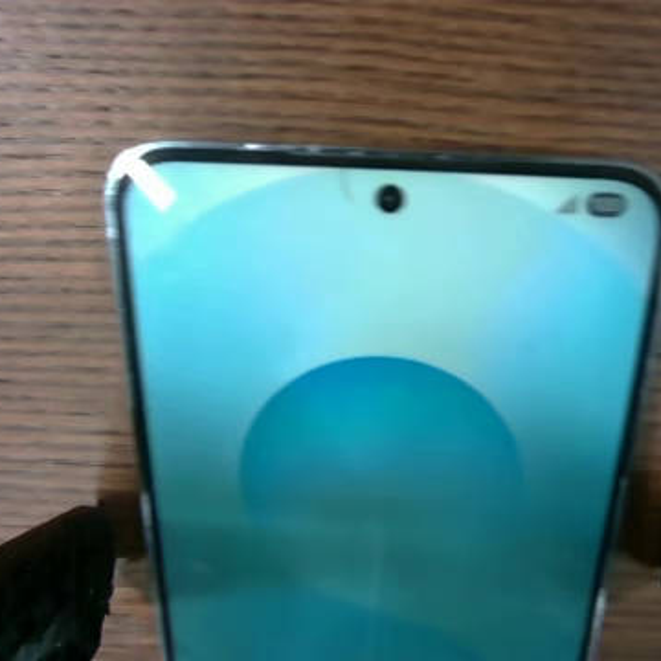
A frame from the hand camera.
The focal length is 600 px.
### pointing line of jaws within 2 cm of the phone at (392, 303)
no

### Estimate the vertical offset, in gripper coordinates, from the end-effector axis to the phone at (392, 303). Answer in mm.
38 mm up

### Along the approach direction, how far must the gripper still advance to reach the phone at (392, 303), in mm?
approximately 7 mm

